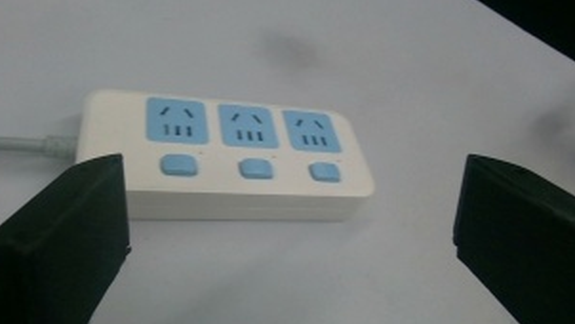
Length of the strip in centimeters? Round it. 16
Does a 10 centimetres opening suffice to grasp the strip across its width? Yes
